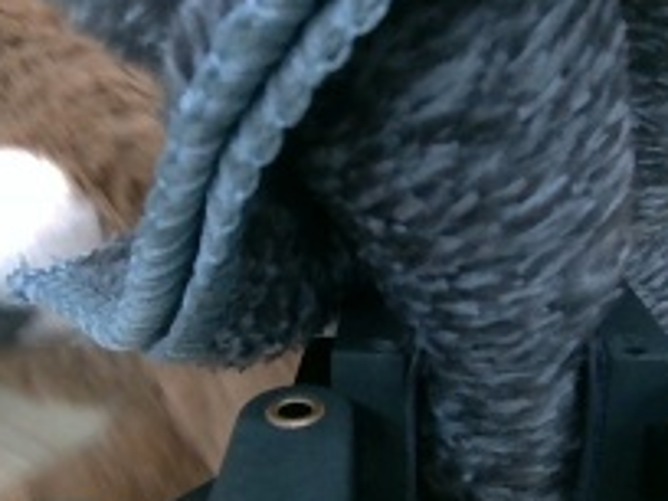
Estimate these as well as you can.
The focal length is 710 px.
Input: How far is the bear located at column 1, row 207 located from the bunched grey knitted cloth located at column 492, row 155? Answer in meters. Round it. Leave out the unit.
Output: 0.20
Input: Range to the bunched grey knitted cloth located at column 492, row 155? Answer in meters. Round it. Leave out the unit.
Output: 0.07
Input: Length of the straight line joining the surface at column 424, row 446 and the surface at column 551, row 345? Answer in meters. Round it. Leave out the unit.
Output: 0.02
